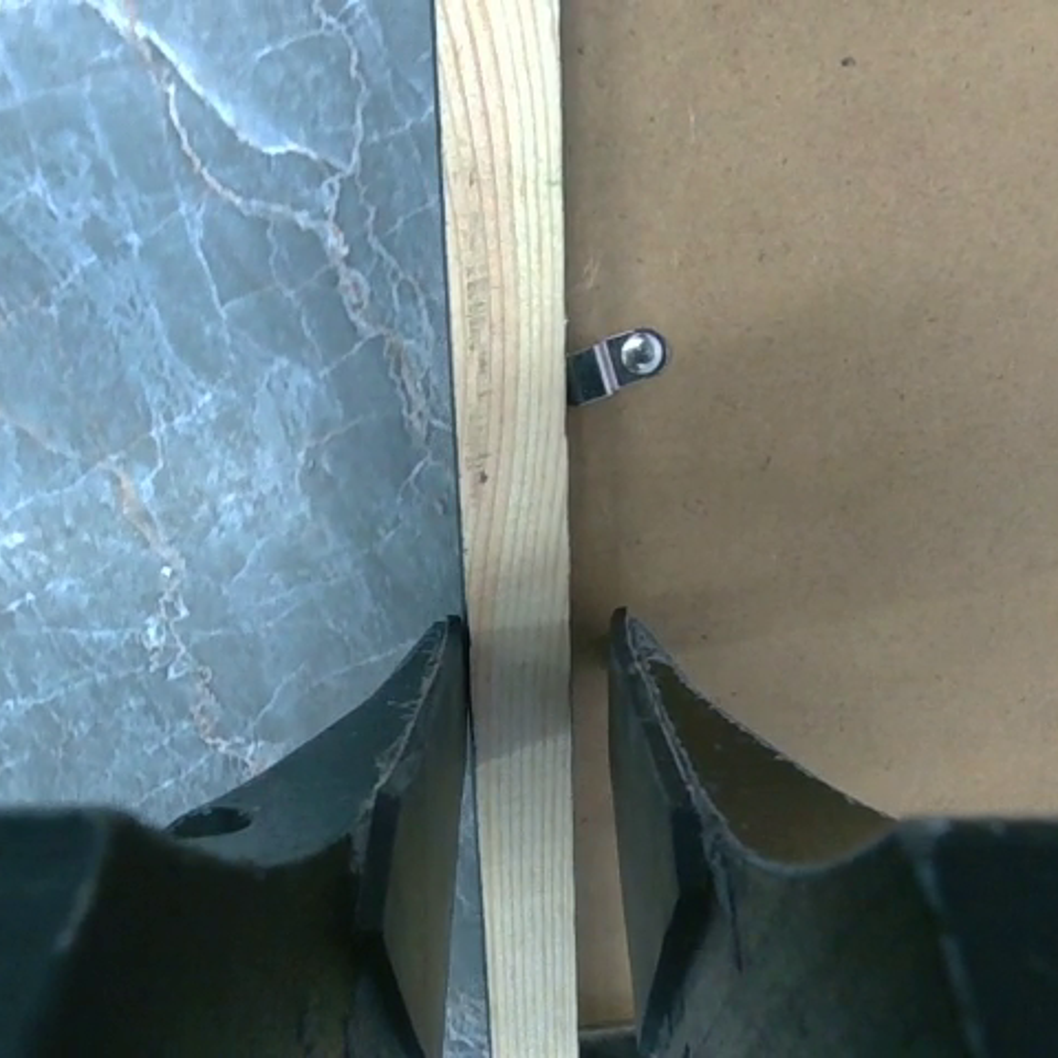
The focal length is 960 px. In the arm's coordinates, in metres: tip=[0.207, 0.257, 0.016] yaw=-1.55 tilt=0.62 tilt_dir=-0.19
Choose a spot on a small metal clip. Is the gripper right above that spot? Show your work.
Small metal clip: pixel (627, 358)
Spot straight below the gripper: (538, 639)
Offset right in the image ≈ 0.014 m
Offset up in the image ≈ 0.043 m
Image right, in the arm's axes = (cos(yaw), sin(yaw)) = (cos(-1.55), sin(-1.55)) = (0.021, -1.000)
Image up, in the arm's axes = (-sin(yaw), cos(yaw)) = (1.000, 0.021)
Move = offset right × image right + offset up × image up = 0.014 × (0.021, -1.000) + 0.043 × (1.000, 0.021) = (0.043, -0.013) m
Target = tip + move = (0.207, 0.257) + (0.043, -0.013) = (0.250, 0.244) m
Distance to move = √(0.043² + (-0.013)²) = 0.045 m
Lined up (within 0.02 m)? 0.045 ≥ 0.02, so no
